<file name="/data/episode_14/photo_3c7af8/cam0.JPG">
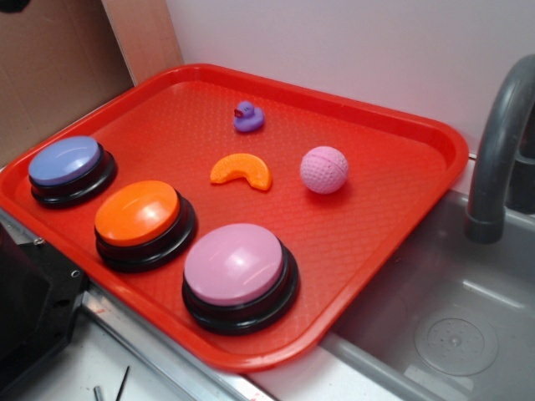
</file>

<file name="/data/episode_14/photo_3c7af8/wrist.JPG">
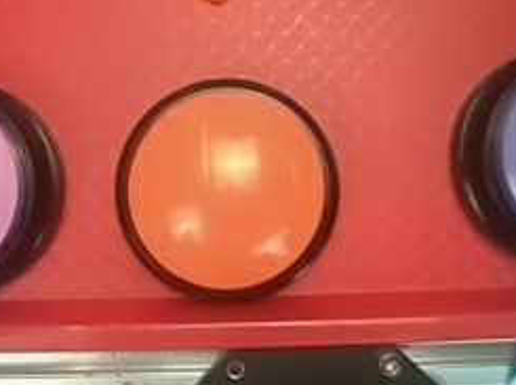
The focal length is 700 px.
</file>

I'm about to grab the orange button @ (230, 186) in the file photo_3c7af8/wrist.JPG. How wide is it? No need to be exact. About 0.08 metres.
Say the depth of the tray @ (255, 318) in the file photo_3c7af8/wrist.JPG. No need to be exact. About 0.27 metres.
